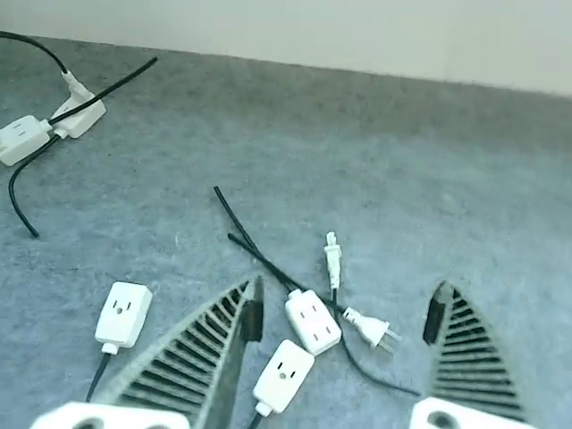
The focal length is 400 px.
> Looking at this photo, what's the depth of the spot at [333, 50] (cm)? Tell me briefly.
It's roughly 49.4 centimetres from the lens.
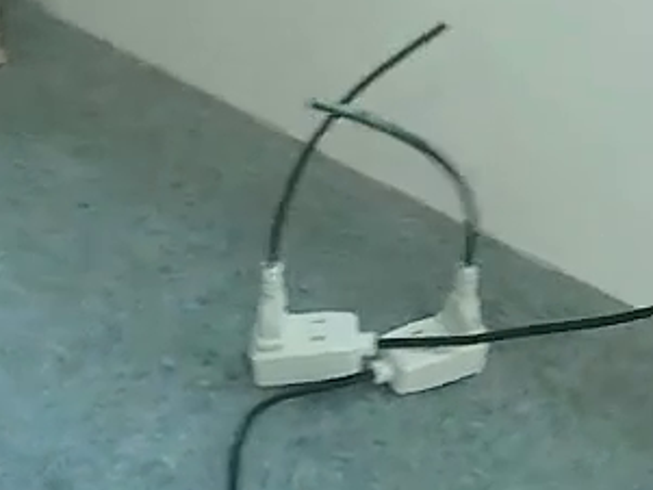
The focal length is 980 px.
> Looking at this photo, what's the depth of the spot at [300, 460] (cm)? Tell me briefly.
It's roughly 45.0 centimetres from the lens.
